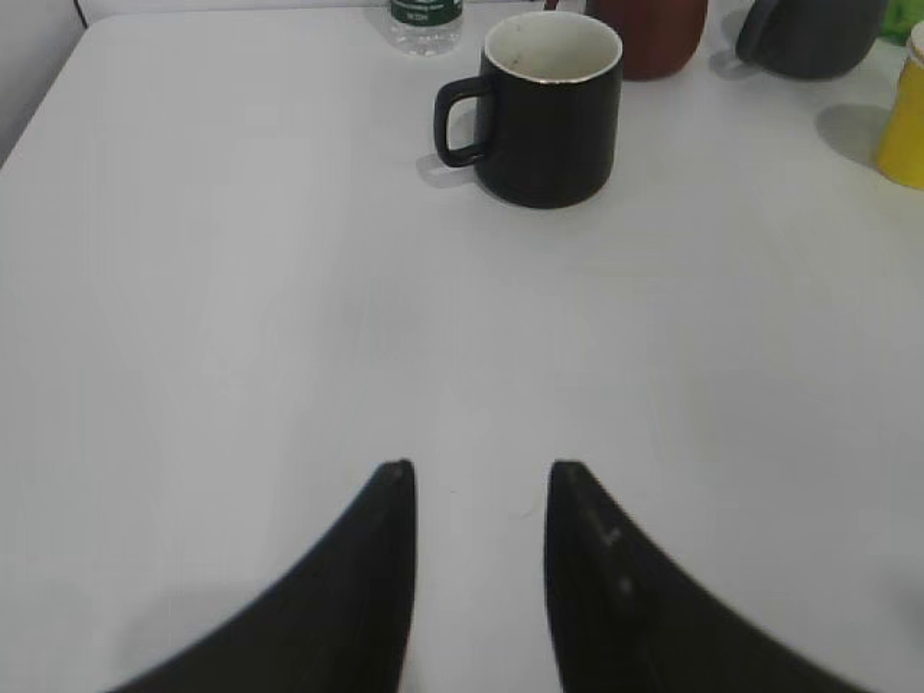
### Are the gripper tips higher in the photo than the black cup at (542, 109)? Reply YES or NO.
NO

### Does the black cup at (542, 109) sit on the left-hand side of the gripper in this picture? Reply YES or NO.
NO

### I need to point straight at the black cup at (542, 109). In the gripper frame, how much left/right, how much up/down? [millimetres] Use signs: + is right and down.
41, -43

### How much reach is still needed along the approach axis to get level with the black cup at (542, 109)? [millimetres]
326

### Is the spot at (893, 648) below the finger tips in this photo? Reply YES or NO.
YES

